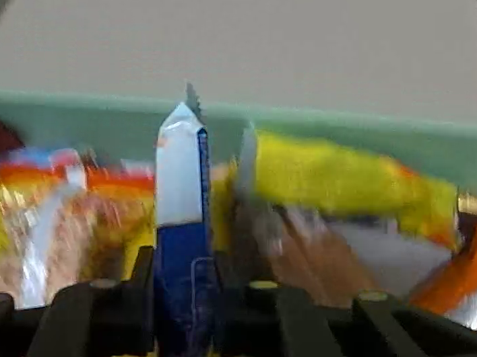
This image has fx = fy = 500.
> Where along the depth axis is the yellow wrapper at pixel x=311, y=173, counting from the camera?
19.6 cm
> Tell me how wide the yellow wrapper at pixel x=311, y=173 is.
2.8 cm
